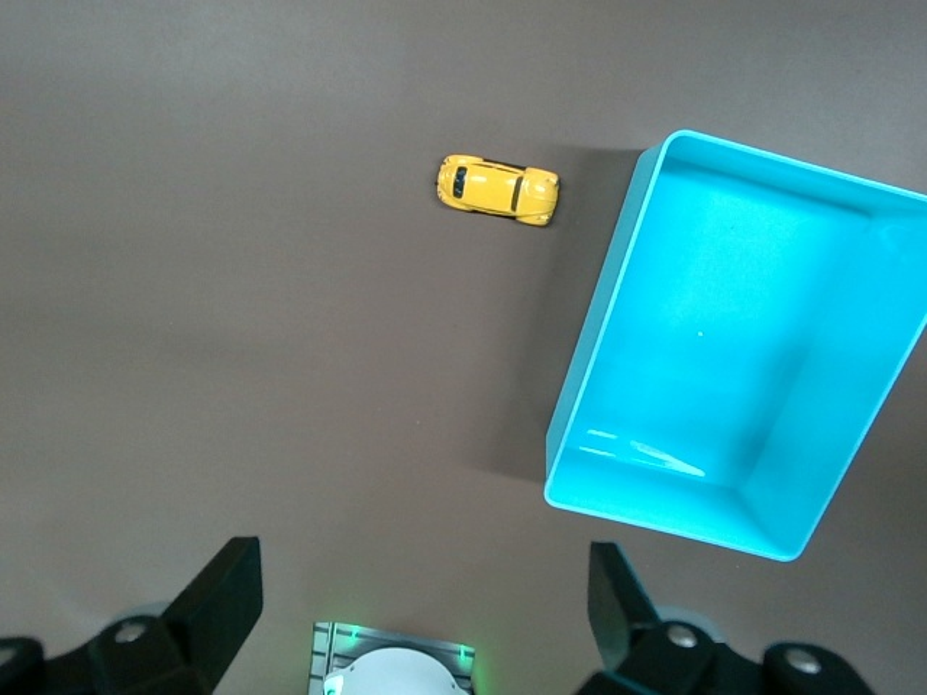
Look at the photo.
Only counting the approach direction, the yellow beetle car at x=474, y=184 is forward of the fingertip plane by 339 mm.
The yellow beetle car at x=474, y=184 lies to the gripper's right.
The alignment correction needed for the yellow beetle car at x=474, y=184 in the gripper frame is 20 mm to the right and 164 mm up.
